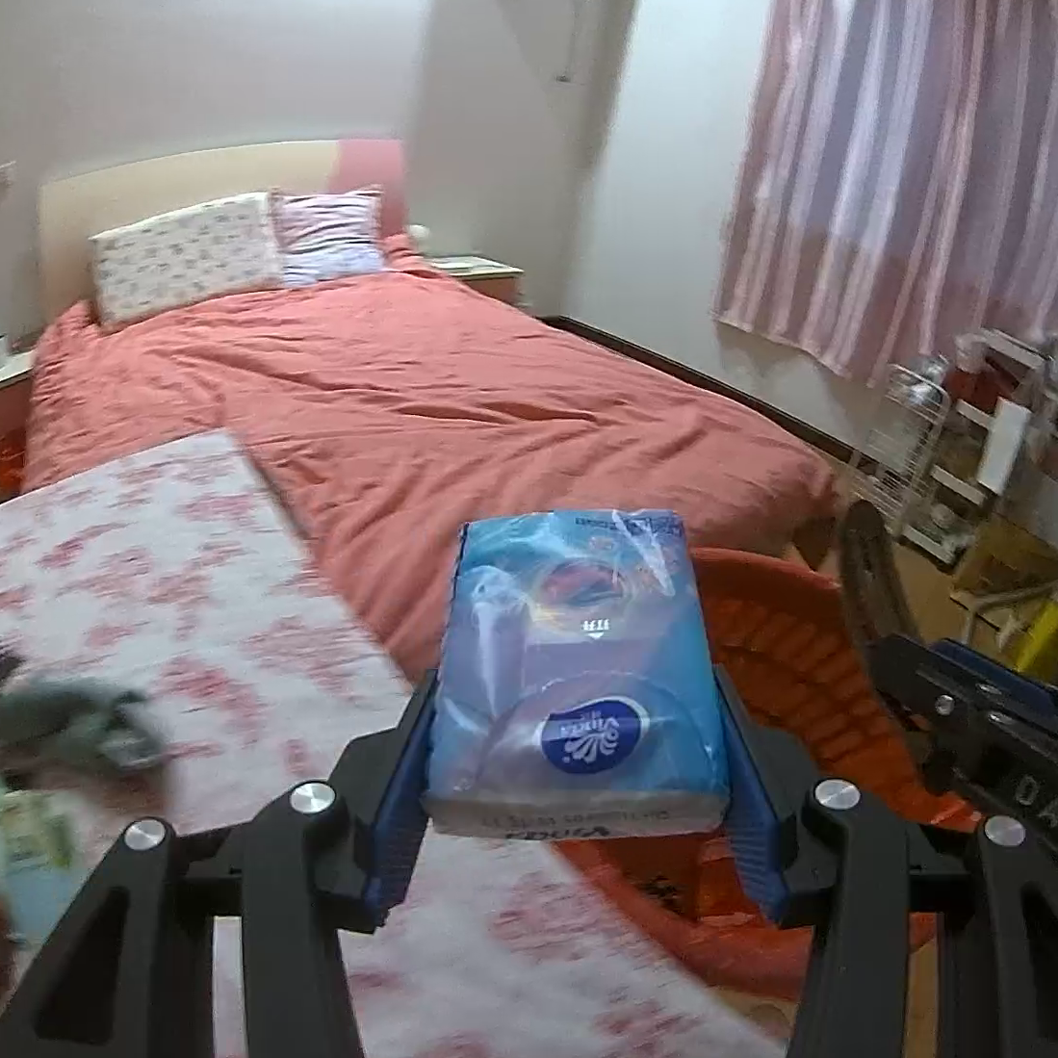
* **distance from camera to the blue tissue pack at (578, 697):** 9.8 cm
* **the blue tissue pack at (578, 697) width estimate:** 4.9 cm
